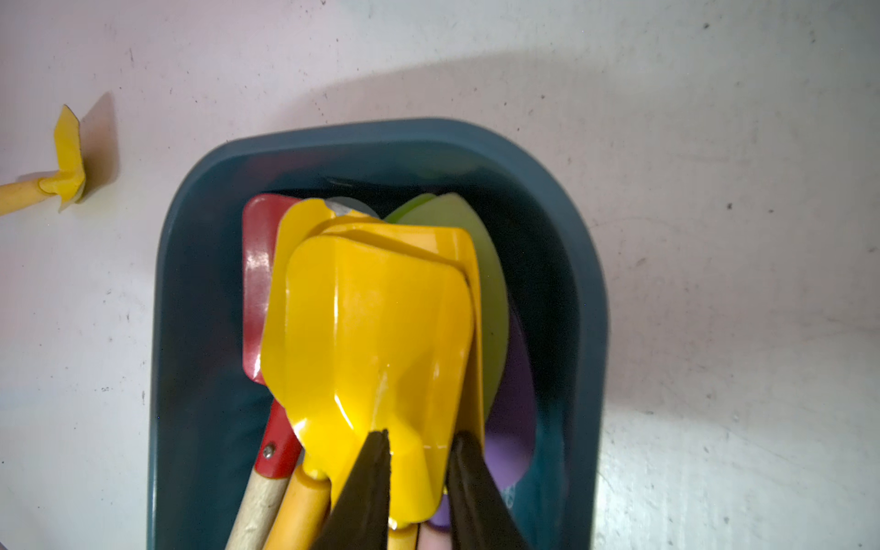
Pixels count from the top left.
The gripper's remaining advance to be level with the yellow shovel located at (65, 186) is 19.7 cm.
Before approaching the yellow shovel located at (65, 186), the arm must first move 30.5 cm to the left and 3.4 cm up.
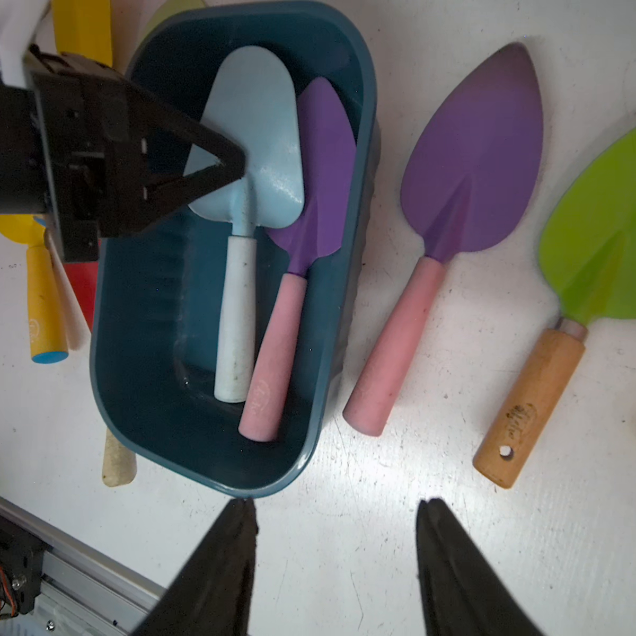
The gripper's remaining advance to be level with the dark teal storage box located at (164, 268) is 20.3 cm.
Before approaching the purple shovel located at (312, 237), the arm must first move 2.3 cm to the left and 2.5 cm up.
